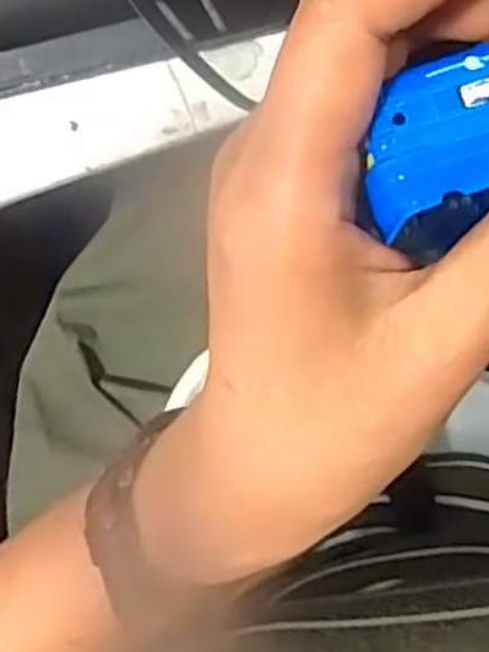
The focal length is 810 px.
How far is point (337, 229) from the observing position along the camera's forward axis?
142 mm

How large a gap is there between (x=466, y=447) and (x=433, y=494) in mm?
35

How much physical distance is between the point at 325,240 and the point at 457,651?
0.140m

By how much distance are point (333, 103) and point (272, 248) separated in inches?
1.09

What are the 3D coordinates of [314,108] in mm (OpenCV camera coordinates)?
(12, -37, 135)

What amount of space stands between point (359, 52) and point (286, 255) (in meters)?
0.038

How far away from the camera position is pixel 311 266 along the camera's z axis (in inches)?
5.70

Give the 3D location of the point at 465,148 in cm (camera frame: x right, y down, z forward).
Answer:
(3.9, -3.0, 13.6)

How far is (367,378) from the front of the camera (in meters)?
0.156

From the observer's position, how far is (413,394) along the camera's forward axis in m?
0.158

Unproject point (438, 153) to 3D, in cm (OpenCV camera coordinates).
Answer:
(3.4, -3.0, 13.7)

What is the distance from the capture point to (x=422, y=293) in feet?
0.500

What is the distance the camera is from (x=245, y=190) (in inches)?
5.63

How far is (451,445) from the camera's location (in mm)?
390

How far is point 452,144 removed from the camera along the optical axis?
0.448ft

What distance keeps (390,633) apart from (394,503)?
114 mm

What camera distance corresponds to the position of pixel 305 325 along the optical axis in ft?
0.497
